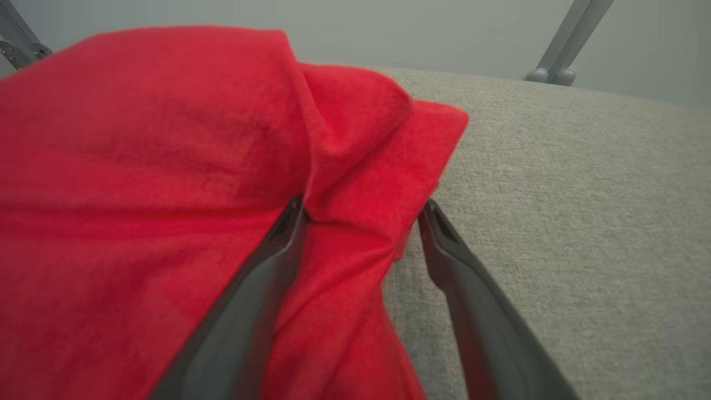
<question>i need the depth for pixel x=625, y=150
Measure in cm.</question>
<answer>14.6 cm</answer>
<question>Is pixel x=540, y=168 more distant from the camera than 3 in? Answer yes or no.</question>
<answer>Yes</answer>
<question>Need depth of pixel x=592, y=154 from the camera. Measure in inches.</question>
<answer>5.6 in</answer>
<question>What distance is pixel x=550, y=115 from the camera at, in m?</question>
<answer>0.160 m</answer>
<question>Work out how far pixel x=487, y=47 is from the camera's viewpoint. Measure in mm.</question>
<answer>455 mm</answer>
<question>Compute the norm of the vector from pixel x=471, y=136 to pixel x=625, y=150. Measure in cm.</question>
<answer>9.0 cm</answer>
